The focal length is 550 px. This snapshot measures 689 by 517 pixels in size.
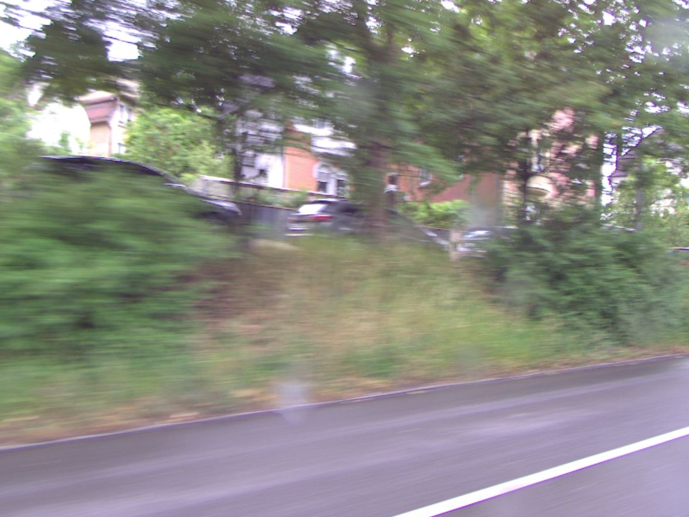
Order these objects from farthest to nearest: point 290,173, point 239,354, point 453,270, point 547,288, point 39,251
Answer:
point 290,173 → point 453,270 → point 547,288 → point 239,354 → point 39,251

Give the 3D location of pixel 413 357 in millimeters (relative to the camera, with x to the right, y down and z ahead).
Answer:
(1023, 1430, 8401)

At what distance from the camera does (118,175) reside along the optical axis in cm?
644

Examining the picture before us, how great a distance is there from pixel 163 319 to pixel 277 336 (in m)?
1.59

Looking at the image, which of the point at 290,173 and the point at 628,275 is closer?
the point at 628,275

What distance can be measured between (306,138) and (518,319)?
5.85m

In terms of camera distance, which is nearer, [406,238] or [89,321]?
[89,321]

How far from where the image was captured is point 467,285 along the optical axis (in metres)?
11.6

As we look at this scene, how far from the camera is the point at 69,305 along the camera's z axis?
19.0ft

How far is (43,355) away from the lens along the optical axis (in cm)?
584

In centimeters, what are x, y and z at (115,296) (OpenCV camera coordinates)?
(-284, 45, 664)

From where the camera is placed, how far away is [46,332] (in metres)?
6.19

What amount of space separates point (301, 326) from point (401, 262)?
3.59 meters

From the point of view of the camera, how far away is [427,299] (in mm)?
9752

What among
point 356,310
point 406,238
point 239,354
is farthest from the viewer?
point 406,238

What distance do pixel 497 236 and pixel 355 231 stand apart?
11.6 feet

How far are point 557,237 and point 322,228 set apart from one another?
4.87 metres

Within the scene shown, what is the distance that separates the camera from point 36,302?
577cm

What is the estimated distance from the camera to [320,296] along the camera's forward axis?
28.9 ft

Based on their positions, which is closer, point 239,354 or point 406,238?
point 239,354

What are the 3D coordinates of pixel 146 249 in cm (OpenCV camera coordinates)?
(-240, -11, 652)

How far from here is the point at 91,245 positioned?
6985 millimetres

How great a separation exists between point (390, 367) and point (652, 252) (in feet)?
27.9
